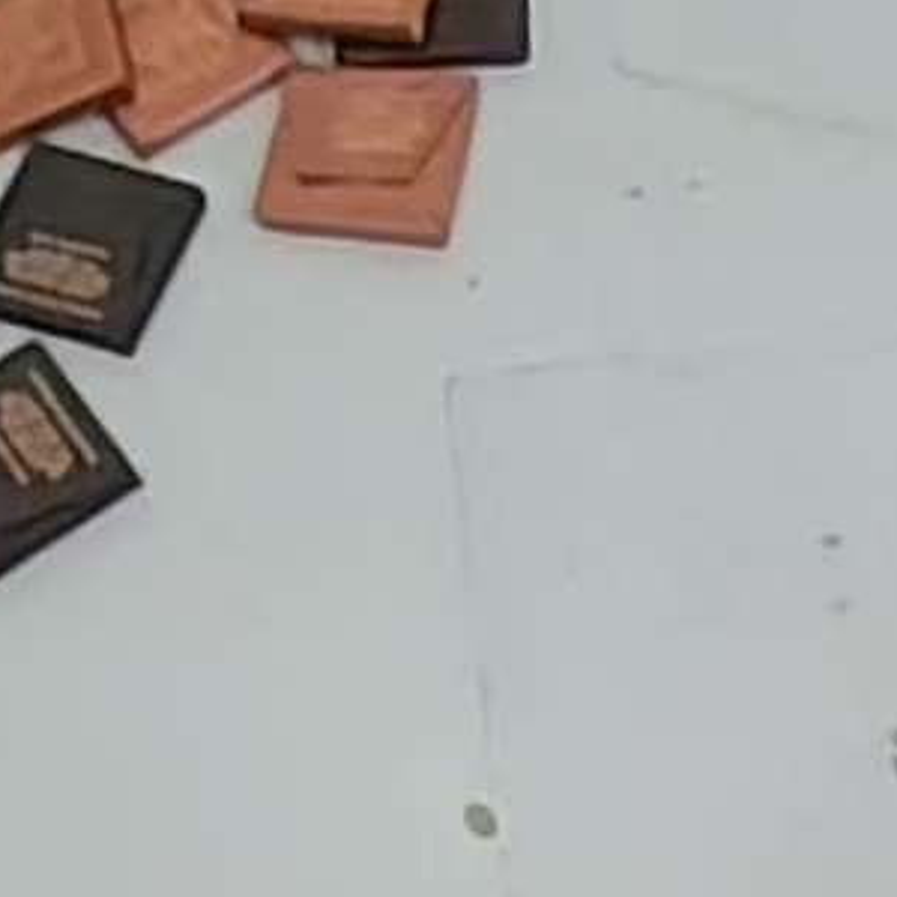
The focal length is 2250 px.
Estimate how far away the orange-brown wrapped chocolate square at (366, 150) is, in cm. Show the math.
Edge pixels: (264, 161), (468, 160)
Real size ≈ 3.5 cm
Size in the image = √((468 − 264)² + (161 − 160)²) = 204 px
Depth = focal length × real size ÷ size in the image = 2250 × 3.5 ÷ 204 = 38.6 cm
